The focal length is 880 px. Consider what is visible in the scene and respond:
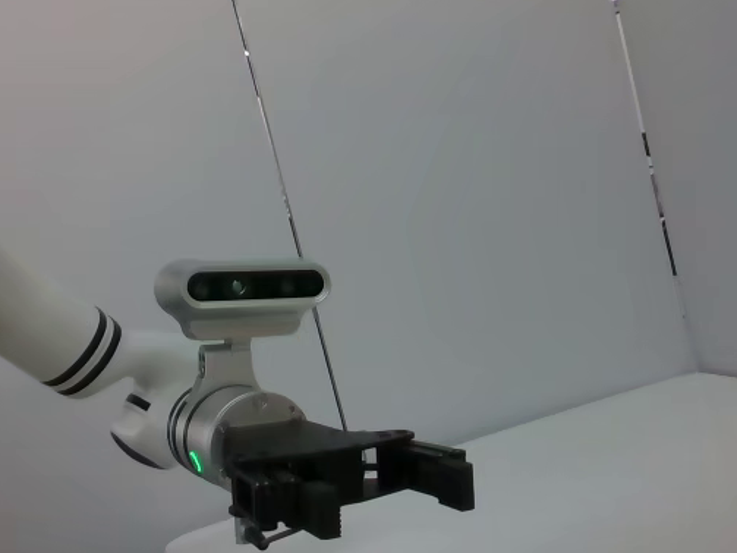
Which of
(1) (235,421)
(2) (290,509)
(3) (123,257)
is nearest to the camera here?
(2) (290,509)

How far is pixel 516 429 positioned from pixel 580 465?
0.578ft

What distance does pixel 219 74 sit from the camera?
869 millimetres

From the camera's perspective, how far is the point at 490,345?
0.937 meters

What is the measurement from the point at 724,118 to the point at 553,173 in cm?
18.2

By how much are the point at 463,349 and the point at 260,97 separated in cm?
33.0

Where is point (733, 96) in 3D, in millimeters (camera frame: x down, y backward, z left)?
(-165, -811, -334)

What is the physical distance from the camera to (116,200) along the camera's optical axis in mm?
853

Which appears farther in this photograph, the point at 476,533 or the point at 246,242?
the point at 246,242

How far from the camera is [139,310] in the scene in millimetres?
860

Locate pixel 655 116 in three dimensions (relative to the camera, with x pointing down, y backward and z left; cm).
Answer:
(-16.8, -93.4, -30.3)

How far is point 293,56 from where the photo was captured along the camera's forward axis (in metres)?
0.883

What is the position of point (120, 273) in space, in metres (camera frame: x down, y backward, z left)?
(-0.003, -0.855, 0.235)

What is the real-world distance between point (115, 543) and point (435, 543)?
355 millimetres

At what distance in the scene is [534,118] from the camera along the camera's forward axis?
93.7 centimetres

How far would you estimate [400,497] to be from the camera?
2.622 ft

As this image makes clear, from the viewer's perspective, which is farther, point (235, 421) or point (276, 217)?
point (276, 217)

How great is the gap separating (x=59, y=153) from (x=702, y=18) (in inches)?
23.94

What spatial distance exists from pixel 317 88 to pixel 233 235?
6.59 inches

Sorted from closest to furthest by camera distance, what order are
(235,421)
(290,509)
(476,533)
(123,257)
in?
(290,509) → (235,421) → (476,533) → (123,257)

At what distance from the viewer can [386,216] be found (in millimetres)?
908

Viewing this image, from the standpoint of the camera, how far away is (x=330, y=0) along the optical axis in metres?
0.889

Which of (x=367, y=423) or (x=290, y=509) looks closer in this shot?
(x=290, y=509)
